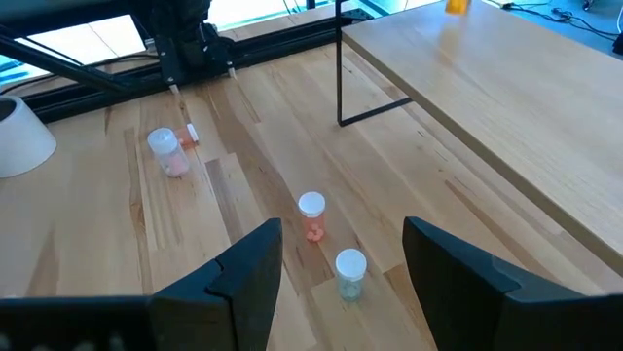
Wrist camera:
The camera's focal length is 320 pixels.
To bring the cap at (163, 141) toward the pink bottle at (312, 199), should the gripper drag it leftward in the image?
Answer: no
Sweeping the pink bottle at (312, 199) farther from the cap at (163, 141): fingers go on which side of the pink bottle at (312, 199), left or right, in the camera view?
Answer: left
